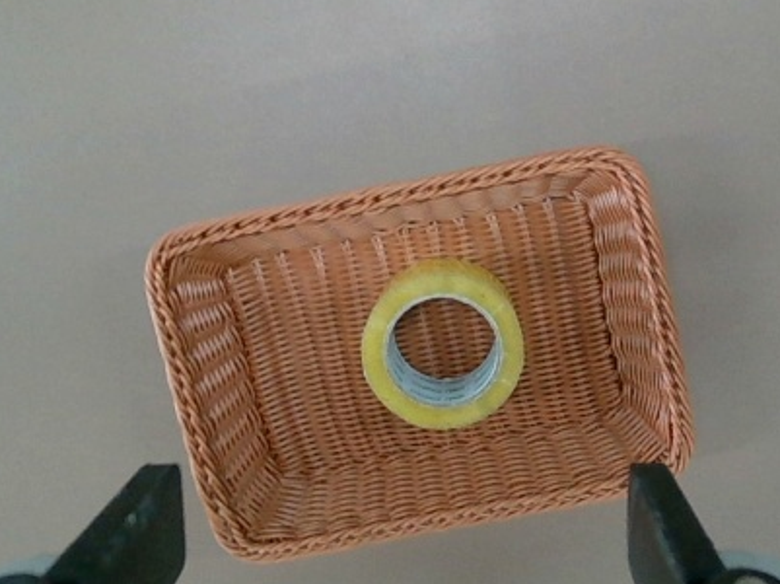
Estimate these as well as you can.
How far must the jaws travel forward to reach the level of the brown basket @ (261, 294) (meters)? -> Approximately 0.389 meters.
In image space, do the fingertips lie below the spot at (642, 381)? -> Yes.
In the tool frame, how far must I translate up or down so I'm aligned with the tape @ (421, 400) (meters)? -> For the arm to point straight at the tape @ (421, 400), its up/down shift in the gripper frame is 0.111 meters down.
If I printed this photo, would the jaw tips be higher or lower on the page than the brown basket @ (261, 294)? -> In the photo, the jaw tips appear lower than the brown basket @ (261, 294).
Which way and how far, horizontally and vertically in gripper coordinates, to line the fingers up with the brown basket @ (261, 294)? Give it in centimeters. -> It's 13.3 centimeters left and 4.5 centimeters down in the gripper's frame.
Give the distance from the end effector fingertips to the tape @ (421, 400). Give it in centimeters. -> I'd put it at 36.9 centimeters.
